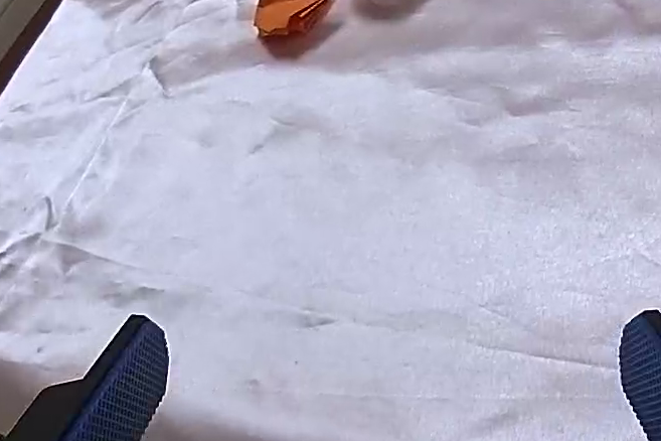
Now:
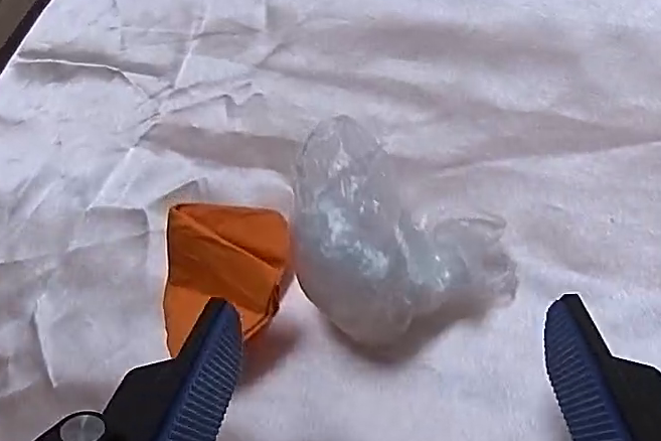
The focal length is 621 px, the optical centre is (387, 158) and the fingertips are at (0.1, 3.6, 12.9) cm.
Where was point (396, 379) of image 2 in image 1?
[401, 23]
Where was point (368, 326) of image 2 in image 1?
out of view
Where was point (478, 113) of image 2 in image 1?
out of view
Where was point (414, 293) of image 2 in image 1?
out of view
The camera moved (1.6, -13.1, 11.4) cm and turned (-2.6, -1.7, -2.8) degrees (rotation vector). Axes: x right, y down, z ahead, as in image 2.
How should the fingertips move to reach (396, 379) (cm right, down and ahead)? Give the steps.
Match in image 1: (401, 23)
Lens distortion: small
Without the rotation = (401, 23) rotated by (2.6, 1.7, 2.8) degrees = (427, -6)
Parallax in y = -6 − 379 = -385 px
Pixels from centre = -6 − 158 = -164 px
Depth = (focal length × move down − pixels from centre × move ahead) ÷ parallax = (621 × (-13.1) − (-164) × 11.4) ÷ (-385) = (-8135.1 − (-1869.6)) ÷ (-385) = -6265.5 ÷ (-385) = 16.3 cm
Right of the camera ≈ 0.3 cm
Down from the camera ≈ 6.0 cm
Offset = (right, down, depth) − fingertips = (0.3, 6.0, 16.3) − (0.1, 3.6, 12.9) = (0.2, 2.4, 3.4) cm
Between the fingers? no
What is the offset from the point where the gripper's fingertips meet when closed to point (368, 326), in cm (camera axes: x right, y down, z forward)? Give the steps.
Match in image 1: out of view, so can't triangulate
Depth by eye ≈ 15.1 cm
Right of the camera = (x − centre x) × depth ÷ focal length = (368 − 387) × 15.1 ÷ 621 = -0.5 cm
Down from the camera = (y − centre y) × depth ÷ focal length = (326 − 158) × 15.1 ÷ 621 = 4.1 cm
Offset = (right, down, depth) − fingertips = (-0.5, 4.1, 15.1) − (0.1, 3.6, 12.9) = (-0.6, 0.5, 2.2) cm
Between the fingers? no
